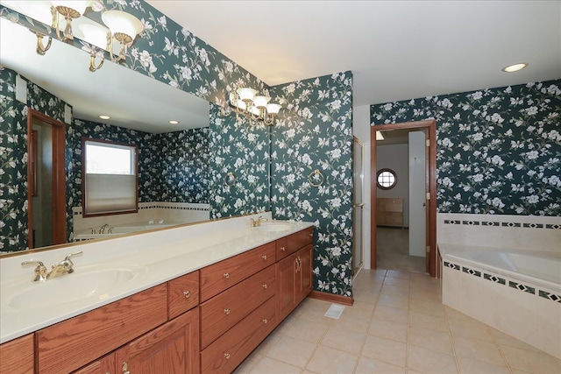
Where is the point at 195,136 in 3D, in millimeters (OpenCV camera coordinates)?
(-696, -414, 2137)

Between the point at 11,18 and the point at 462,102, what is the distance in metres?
4.05

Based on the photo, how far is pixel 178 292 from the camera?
1214 mm

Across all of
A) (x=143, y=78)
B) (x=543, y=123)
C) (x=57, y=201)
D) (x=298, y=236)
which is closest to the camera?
(x=57, y=201)

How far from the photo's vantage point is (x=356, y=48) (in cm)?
221

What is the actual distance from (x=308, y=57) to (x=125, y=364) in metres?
2.44

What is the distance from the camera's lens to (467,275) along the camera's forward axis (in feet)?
8.23

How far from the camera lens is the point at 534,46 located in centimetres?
219

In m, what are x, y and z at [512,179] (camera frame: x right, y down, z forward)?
(2.68, -0.08, 3.03)

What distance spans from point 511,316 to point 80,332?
9.50 feet

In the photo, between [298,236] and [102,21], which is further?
[298,236]

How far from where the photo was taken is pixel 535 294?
2.00m

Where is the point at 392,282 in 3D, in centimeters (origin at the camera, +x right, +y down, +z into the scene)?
(139, 119, 326)

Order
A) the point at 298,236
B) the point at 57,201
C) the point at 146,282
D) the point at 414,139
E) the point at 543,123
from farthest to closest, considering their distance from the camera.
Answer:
1. the point at 414,139
2. the point at 543,123
3. the point at 298,236
4. the point at 57,201
5. the point at 146,282

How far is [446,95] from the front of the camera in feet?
10.9

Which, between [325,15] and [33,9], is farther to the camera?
[325,15]

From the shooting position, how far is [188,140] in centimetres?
209

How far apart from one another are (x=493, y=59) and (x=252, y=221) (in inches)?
106

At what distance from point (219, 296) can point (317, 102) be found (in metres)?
2.14

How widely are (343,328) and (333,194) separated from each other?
4.03 ft

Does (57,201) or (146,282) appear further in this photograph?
(57,201)

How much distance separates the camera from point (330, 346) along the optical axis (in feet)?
6.49

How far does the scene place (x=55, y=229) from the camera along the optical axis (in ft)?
4.28
